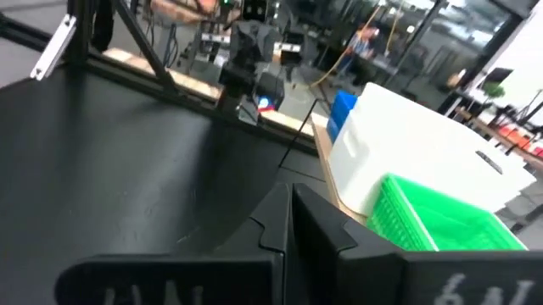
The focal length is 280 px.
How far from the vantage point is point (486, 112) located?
383.7cm

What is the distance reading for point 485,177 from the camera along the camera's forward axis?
32.5 cm

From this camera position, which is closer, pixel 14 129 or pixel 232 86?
pixel 14 129

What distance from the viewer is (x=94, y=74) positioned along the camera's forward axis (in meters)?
0.649

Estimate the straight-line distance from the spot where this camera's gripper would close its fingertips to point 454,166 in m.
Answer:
0.295

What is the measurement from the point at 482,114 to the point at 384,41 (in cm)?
172.9

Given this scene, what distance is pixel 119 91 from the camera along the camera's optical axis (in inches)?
24.65

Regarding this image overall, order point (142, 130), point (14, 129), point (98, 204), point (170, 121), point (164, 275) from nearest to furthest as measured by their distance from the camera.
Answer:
1. point (164, 275)
2. point (98, 204)
3. point (14, 129)
4. point (142, 130)
5. point (170, 121)

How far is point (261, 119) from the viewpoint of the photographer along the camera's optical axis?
763 millimetres

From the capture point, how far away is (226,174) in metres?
0.544

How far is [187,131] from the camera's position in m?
0.611

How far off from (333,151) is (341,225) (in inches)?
14.18

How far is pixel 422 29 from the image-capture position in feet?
13.693

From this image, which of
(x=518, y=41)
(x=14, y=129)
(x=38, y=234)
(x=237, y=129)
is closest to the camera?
(x=38, y=234)

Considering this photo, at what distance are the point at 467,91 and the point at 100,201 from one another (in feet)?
17.381

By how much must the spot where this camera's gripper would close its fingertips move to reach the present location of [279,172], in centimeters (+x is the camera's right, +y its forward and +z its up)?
(1.1, 51.8, -2.6)

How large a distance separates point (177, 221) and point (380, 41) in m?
4.647

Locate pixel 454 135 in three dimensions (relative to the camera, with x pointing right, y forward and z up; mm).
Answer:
(277, 413, 25)

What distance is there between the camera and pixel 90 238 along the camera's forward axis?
33.4cm

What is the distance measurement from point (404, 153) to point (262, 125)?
48.5 cm

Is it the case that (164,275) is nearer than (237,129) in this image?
Yes

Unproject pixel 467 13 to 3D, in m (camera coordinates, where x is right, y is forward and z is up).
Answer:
(2.931, 4.060, 2.065)

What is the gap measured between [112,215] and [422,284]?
41.2cm

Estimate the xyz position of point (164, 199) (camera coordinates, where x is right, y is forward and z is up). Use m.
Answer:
(-0.164, 0.429, -0.073)

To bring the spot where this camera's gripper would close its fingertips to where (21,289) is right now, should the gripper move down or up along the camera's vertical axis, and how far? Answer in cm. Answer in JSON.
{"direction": "down", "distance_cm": 11.5}

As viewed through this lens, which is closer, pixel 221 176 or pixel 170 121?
pixel 221 176

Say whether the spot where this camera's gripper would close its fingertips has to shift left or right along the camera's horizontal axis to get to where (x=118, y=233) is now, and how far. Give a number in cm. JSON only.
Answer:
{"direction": "left", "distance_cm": 20.5}
